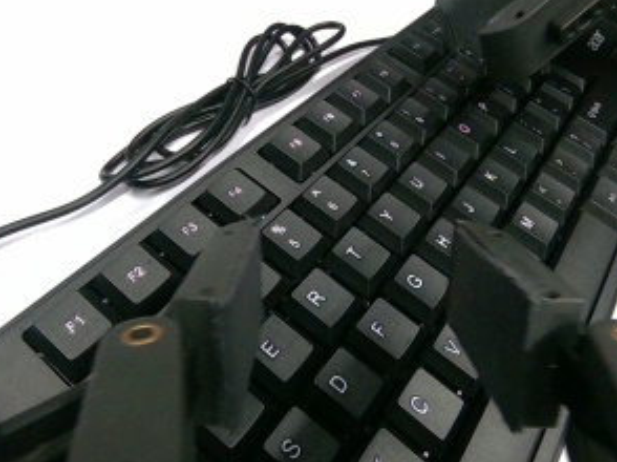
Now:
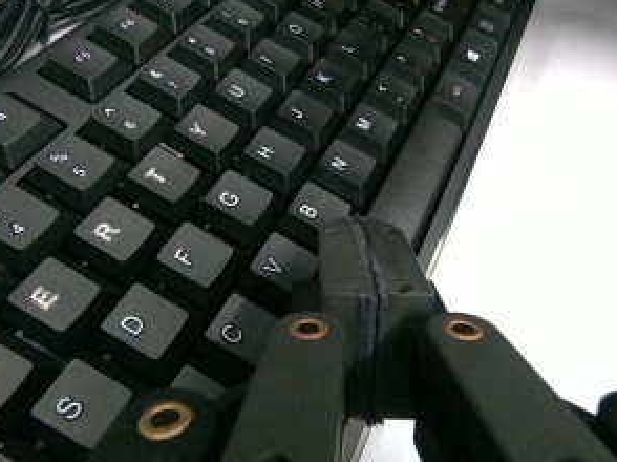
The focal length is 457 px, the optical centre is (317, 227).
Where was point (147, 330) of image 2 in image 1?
[351, 390]
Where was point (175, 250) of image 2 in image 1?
[371, 322]
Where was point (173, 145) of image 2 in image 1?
[366, 228]
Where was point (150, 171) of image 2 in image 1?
[349, 248]
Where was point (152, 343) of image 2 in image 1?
[354, 402]
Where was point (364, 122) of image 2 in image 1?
[527, 221]
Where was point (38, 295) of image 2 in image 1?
[266, 346]
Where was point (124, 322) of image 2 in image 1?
[332, 381]
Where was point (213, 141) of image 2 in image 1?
[399, 227]
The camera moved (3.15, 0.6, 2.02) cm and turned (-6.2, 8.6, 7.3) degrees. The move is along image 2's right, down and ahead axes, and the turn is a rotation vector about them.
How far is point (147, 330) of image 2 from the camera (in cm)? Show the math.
Match in image 1: (351, 390)
Lens distortion: small
Without the rotation = (351, 390) rotated by (6.2, -8.6, -7.3) degrees = (299, 335)
Shift in x = 299 - 147 = 152 px
Pixels from centre = 299 - 317 = -18 px
Depth = (focal length * move right - pixels from centre * move ahead) / shift = (457 * 3.15 - (-18) * 2.02) / 152 = (1439.55 - (-36.36)) / 152 = 1475.91 / 152 = 9.7 cm
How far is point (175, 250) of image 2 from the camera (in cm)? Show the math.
Match in image 1: (371, 322)
Lens distortion: small
Without the rotation = (371, 322) rotated by (6.2, -8.6, -7.3) degrees = (310, 268)
Shift in x = 310 - 175 = 135 px
Pixels from centre = 310 - 317 = -7 px
Depth = (focal length * move right - pixels from centre * move ahead) / shift = (457 * 3.15 - (-7) * 2.02) / 135 = (1439.55 - (-14.14)) / 135 = 1453.69 / 135 = 10.8 cm
